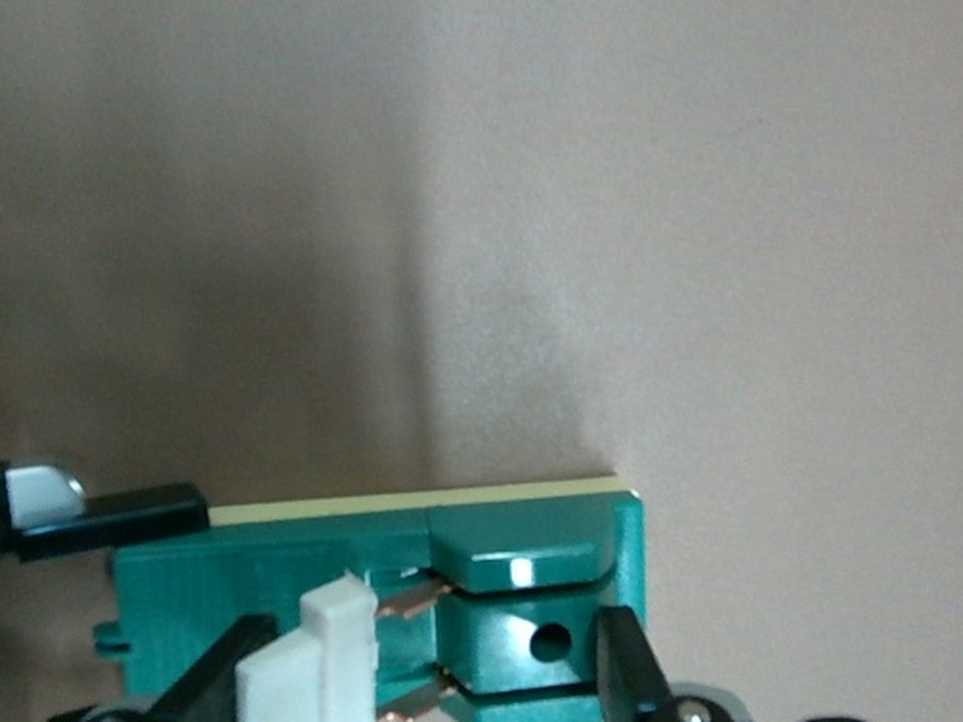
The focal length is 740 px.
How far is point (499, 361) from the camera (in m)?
0.192
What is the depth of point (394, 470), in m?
0.191
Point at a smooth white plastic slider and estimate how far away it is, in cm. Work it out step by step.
Pixel: (306, 690)
Endpoints: (237, 685), (375, 685)
Apparent size = 375 - 237 = 138 px
Actual size ≈ 2.5 cm
Distance from the camera = focal length * actual size / apparent size = 740 * 2.5 / 138 = 13.4 cm
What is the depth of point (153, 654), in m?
0.158
